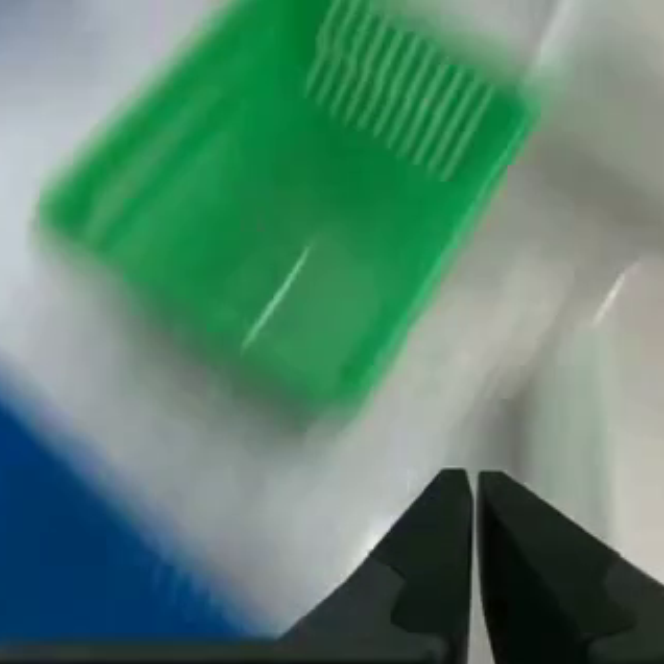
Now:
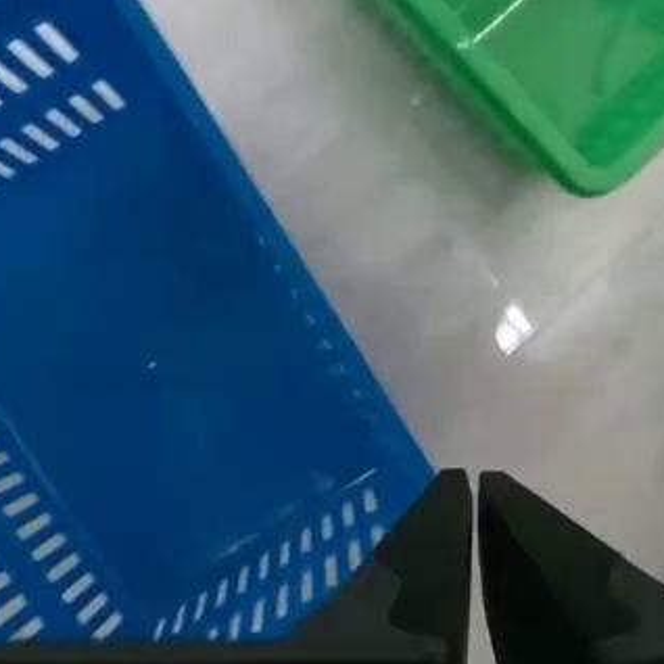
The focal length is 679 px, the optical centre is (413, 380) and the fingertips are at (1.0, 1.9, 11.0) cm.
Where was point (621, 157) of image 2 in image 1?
[364, 375]
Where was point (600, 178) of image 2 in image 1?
[355, 395]
